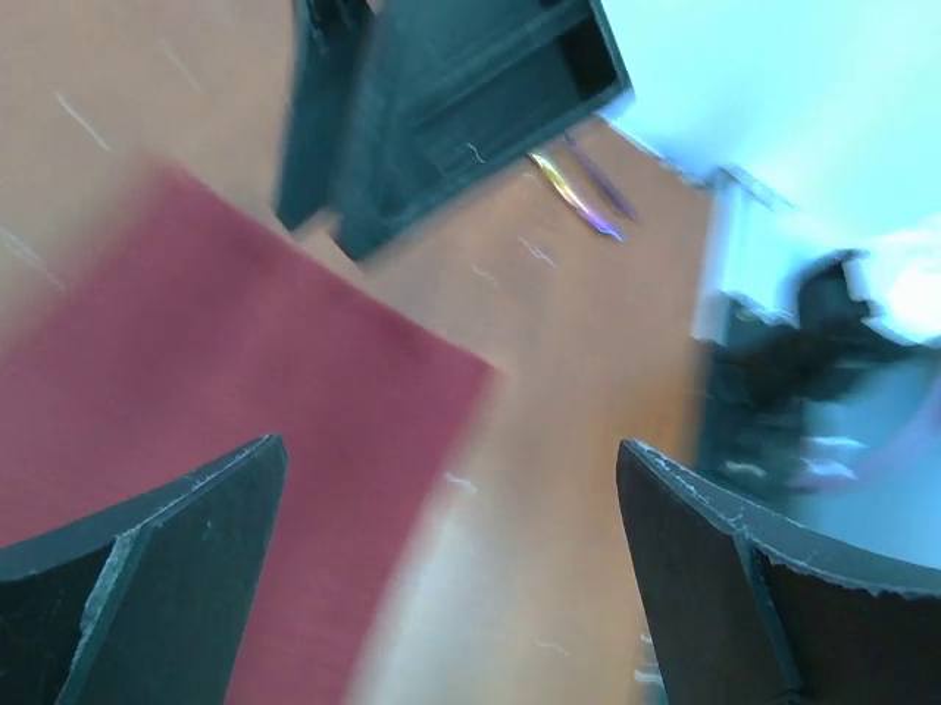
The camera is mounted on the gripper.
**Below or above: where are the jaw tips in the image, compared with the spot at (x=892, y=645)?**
In the image, the jaw tips are above the spot at (x=892, y=645).

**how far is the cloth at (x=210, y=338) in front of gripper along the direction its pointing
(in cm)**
14.1 cm in the pointing direction.

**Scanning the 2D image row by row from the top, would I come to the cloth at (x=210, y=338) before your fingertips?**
Yes.

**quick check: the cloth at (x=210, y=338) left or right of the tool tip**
Left, I think.

